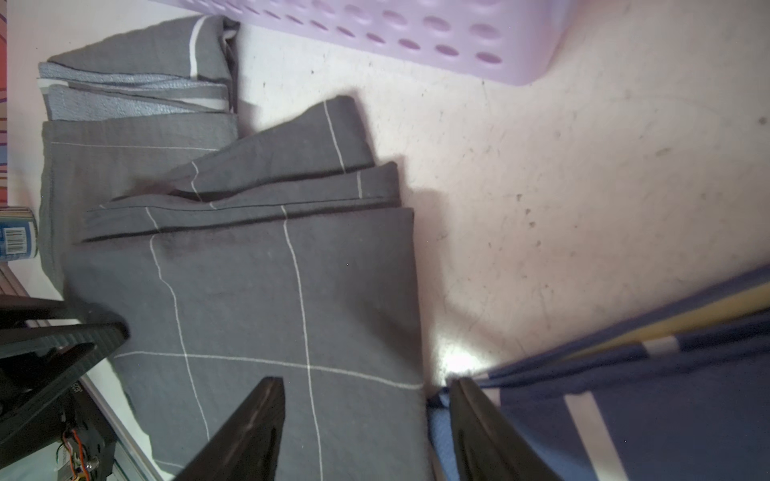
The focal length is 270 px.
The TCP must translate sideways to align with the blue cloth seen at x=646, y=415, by 89 mm right.
